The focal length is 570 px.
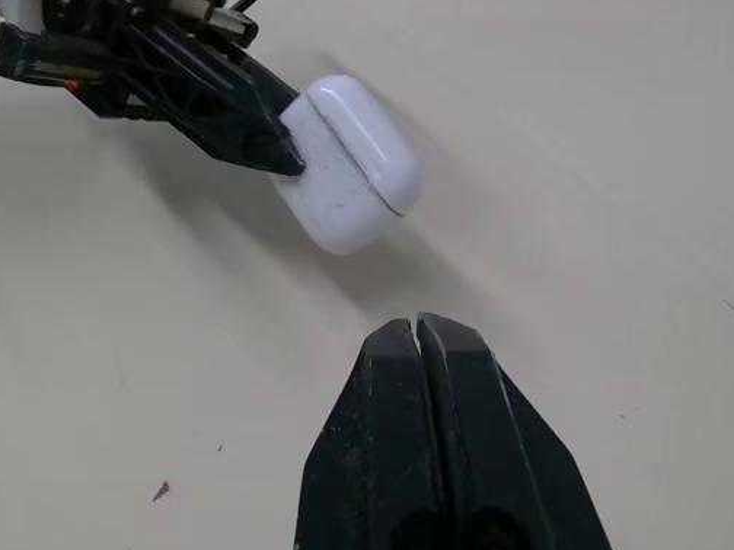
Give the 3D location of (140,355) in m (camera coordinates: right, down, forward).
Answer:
(-0.088, 0.031, 0.219)

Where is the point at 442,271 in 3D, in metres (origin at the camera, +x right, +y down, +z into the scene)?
(0.033, -0.002, 0.249)

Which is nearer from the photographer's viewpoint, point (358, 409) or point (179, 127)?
point (358, 409)

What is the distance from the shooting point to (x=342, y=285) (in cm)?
24.3

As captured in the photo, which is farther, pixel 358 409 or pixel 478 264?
pixel 478 264

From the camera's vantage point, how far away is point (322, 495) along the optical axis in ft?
0.202

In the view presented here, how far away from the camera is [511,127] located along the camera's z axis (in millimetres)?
309

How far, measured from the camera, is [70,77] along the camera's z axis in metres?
0.183

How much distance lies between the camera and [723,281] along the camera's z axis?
252 mm

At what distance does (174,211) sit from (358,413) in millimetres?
218

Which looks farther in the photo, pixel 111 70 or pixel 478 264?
pixel 478 264

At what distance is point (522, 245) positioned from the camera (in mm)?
260

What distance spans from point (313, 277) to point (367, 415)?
179 millimetres

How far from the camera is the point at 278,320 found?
0.759 feet

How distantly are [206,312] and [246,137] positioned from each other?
8.4 centimetres

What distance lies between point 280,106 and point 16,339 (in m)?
0.141

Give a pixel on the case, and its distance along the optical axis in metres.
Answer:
(354, 182), 0.174 metres

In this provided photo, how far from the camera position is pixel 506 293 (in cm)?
24.3
